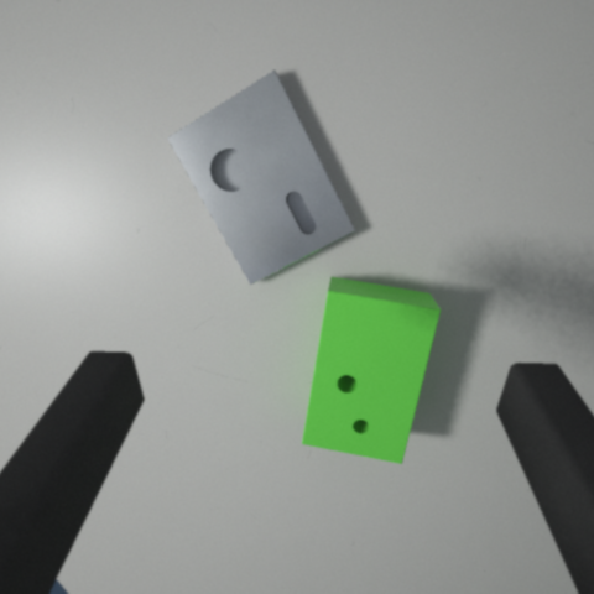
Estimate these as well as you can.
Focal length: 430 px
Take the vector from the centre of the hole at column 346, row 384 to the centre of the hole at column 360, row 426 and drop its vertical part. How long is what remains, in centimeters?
2.7
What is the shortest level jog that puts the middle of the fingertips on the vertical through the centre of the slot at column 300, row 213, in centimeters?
4.4
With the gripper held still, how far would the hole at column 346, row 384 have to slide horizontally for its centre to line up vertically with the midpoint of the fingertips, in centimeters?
5.2
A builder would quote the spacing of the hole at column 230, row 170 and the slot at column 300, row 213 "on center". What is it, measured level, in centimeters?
4.6
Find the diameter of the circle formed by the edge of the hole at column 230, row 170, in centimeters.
2.3
